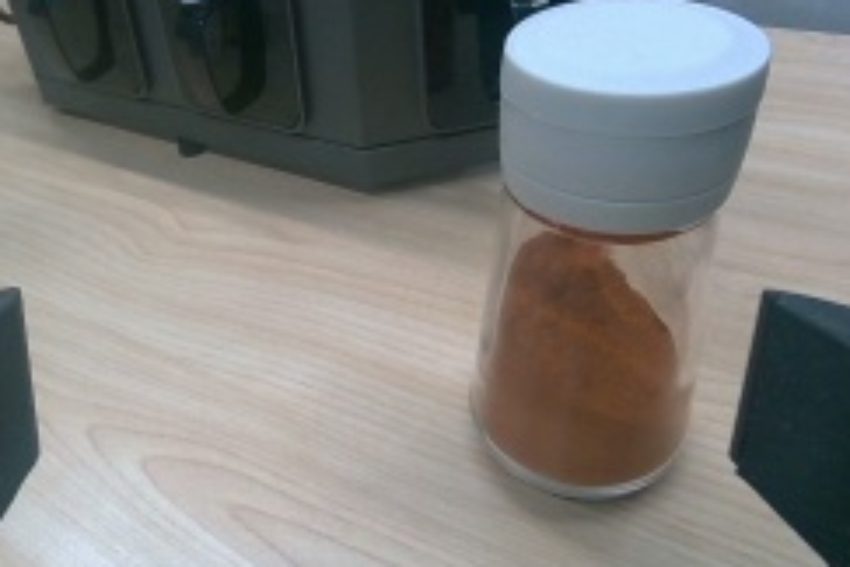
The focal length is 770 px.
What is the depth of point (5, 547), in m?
0.235
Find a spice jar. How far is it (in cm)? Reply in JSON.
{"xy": [631, 71], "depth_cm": 15.6}
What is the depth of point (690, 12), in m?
0.174
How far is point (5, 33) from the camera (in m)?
0.646
